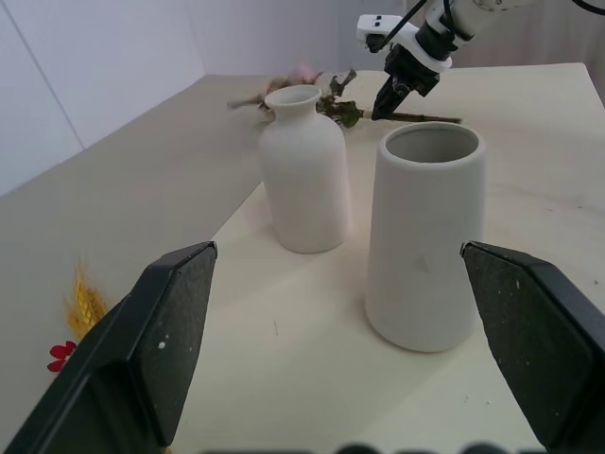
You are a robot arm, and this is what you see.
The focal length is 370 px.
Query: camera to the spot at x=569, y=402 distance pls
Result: 2.5 in
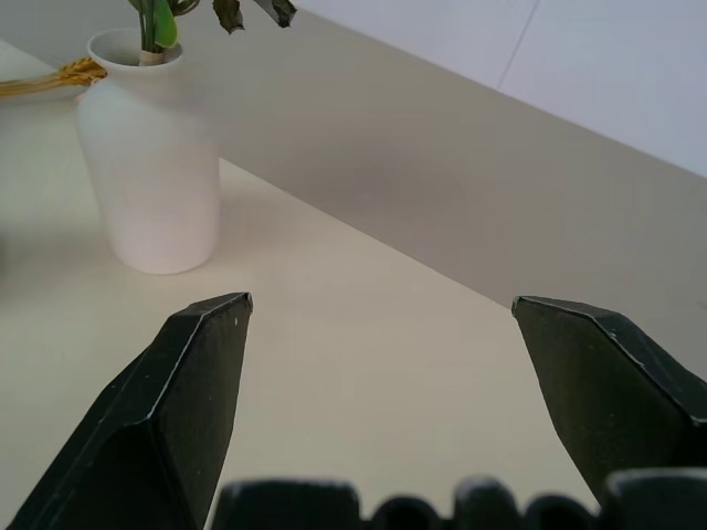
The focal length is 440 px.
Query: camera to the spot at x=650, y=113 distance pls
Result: 22.0 in
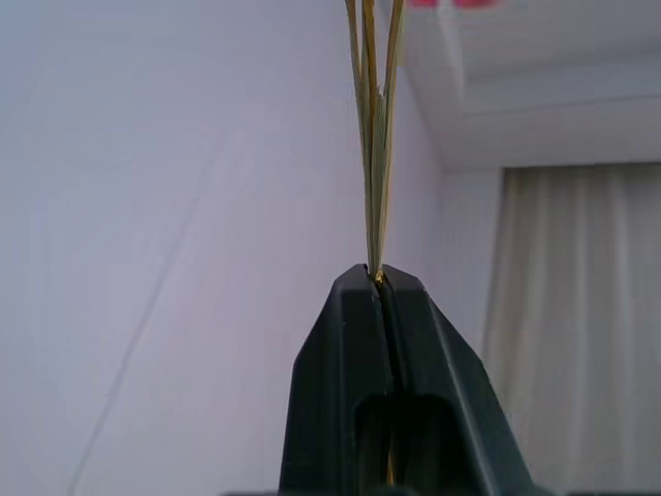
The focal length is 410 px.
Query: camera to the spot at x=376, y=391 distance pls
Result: 2.3 in
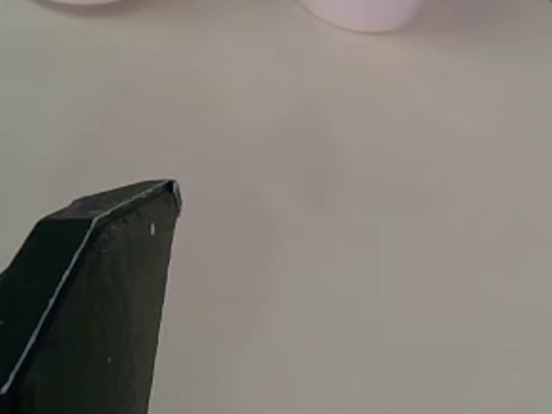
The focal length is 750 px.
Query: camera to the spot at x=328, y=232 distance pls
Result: 12.3 in
